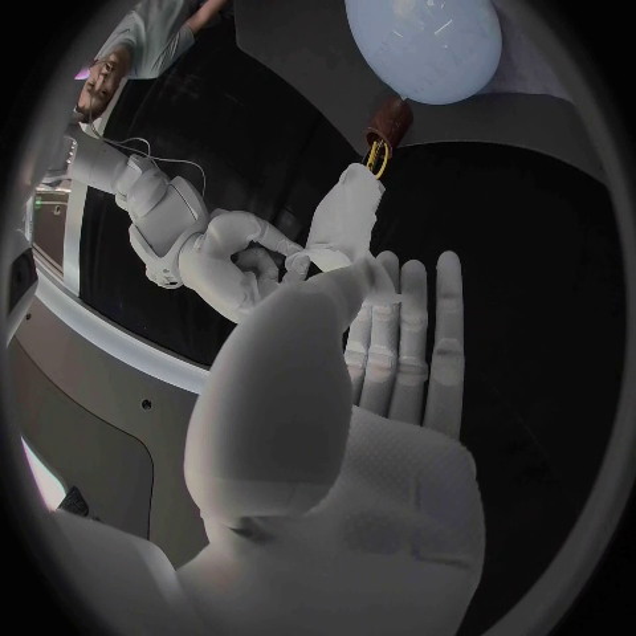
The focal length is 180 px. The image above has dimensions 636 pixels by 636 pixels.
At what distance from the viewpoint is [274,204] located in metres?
1.005

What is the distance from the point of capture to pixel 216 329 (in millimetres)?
1203

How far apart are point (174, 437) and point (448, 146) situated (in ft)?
5.298

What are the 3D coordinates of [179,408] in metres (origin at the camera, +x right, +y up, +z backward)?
(-0.974, -0.499, -0.963)

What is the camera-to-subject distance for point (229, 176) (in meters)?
0.830

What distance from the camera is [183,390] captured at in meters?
1.065

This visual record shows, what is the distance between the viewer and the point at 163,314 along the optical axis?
3.282 ft

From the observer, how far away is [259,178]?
892 millimetres

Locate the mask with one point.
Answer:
(342, 219)

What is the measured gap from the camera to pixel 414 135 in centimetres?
32.6

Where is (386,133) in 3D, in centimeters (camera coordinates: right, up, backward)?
(14.4, 32.4, -29.7)

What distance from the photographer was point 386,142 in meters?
0.312

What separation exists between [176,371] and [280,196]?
4.166 feet
